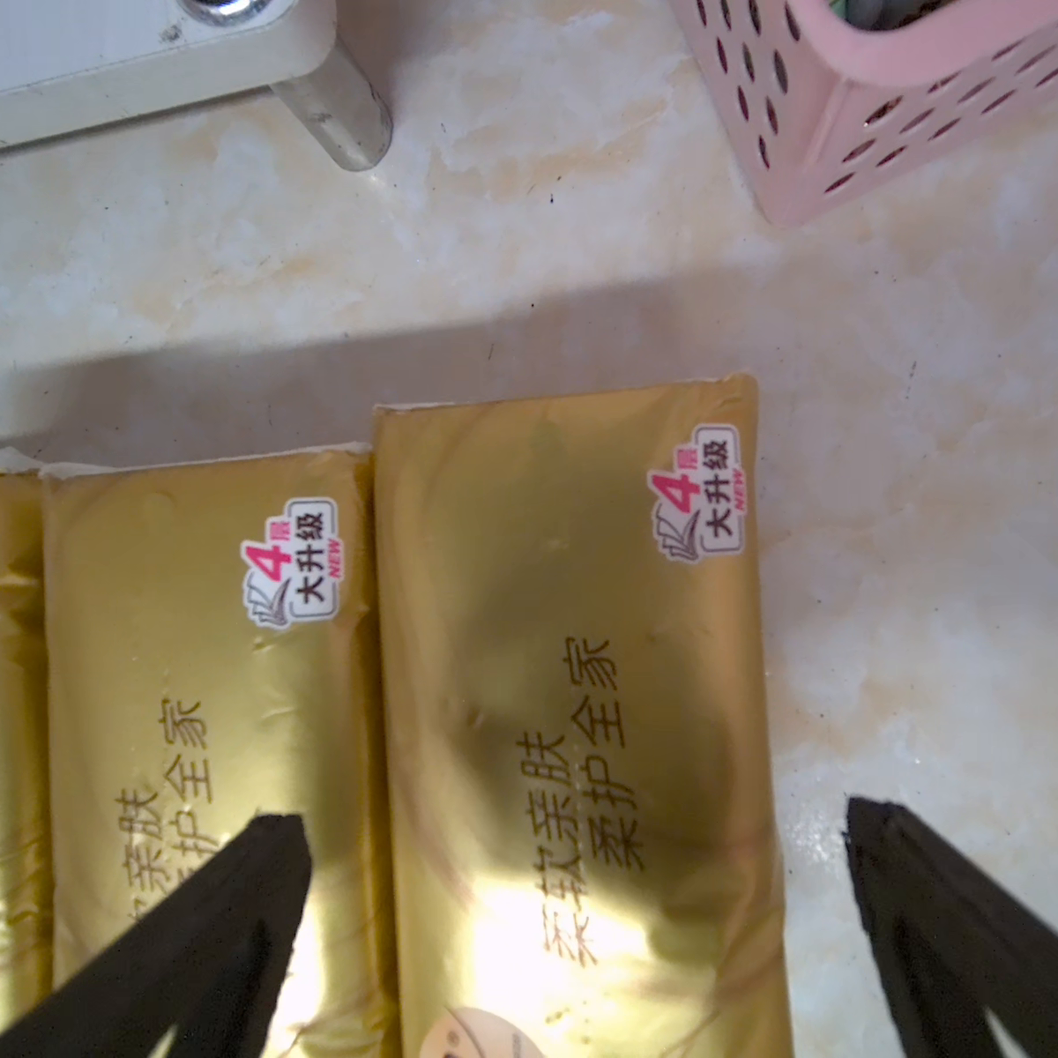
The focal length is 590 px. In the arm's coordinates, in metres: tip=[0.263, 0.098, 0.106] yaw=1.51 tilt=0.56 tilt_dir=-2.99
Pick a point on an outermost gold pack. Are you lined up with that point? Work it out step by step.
Outermost gold pack: pixel (564, 519)
Where the gripper would land: (589, 807)
Error right in the image ≈ -0.005 m
Error up in the image ≈ 0.053 m
Image right, in the arm's axes = (cos(yaw), sin(yaw)) = (cos(1.51), sin(1.51)) = (0.061, 0.998)
Image up, in the arm's axes = (-sin(yaw), cos(yaw)) = (-0.998, 0.061)
Move = error right × image right + error up × image up = -0.005 × (0.061, 0.998) + 0.053 × (-0.998, 0.061) = (-0.053, -0.002) m
New position = tip + move = (0.263, 0.098) + (-0.053, -0.002) = (0.210, 0.096) m
Length of the move = √((-0.053)² + (-0.002)²) = 0.053 m
Lined up (within 0.02 m)? 0.053 ≥ 0.02, so no
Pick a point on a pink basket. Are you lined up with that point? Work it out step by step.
Pink basket: pixel (846, 104)
Where the gripper would land: (589, 807)
Error right in the image ≈ 0.053 m
Error up in the image ≈ 0.135 m
Image right, in the arm's axes = (cos(yaw), sin(yaw)) = (cos(1.51), sin(1.51)) = (0.061, 0.998)
Image up, in the arm's axes = (-sin(yaw), cos(yaw)) = (-0.998, 0.061)
Move = error right × image right + error up × image up = 0.053 × (0.061, 0.998) + 0.135 × (-0.998, 0.061) = (-0.131, 0.061) m
New position = tip + move = (0.263, 0.098) + (-0.131, 0.061) = (0.132, 0.159) m
Length of the move = √((-0.131)² + 0.061²) = 0.145 m
Lined up (within 0.02 m)? 0.145 ≥ 0.02, so no
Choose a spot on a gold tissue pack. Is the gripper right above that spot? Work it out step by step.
Gold tissue pack: pixel (206, 563)
Where the gripper would land: (589, 807)
Error right in the image ≈ -0.084 m
Error up in the image ≈ 0.044 m
Image right, in the arm's axes = (cos(yaw), sin(yaw)) = (cos(1.51), sin(1.51)) = (0.061, 0.998)
Image up, in the arm's axes = (-sin(yaw), cos(yaw)) = (-0.998, 0.061)
Move = error right × image right + error up × image up = -0.084 × (0.061, 0.998) + 0.044 × (-0.998, 0.061) = (-0.049, -0.081) m
New position = tip + move = (0.263, 0.098) + (-0.049, -0.081) = (0.214, 0.017) m
Length of the move = √((-0.049)² + (-0.081)²) = 0.095 m
Lined up (within 0.02 m)? 0.095 ≥ 0.02, so no
